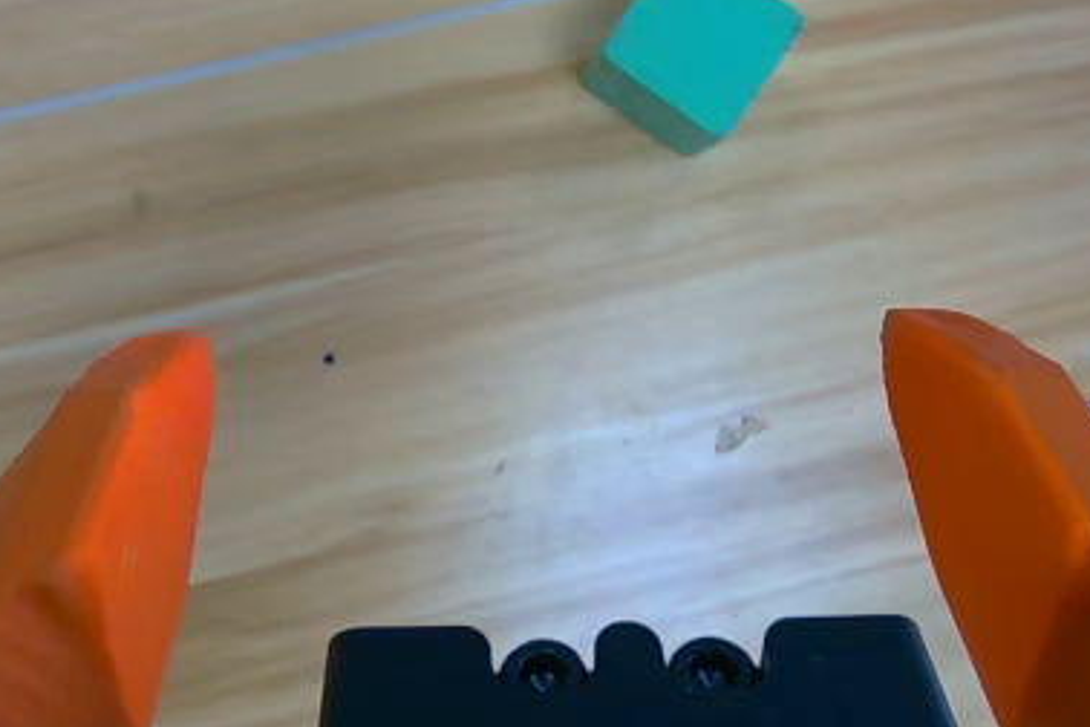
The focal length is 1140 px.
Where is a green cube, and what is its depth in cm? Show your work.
Pixel: (693, 53)
Opposite edges: (633, 6), (758, 94)
Span in the image = √((758 − 633)² + (94 − 6)²) = 153 px
Actual span ≈ 4.0 cm
Distance = focal length × actual span ÷ span in the image = 1140 × 4.0 ÷ 153 = 29.8 cm
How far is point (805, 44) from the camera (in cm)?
33.7
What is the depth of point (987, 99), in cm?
34.0
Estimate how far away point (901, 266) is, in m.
0.338
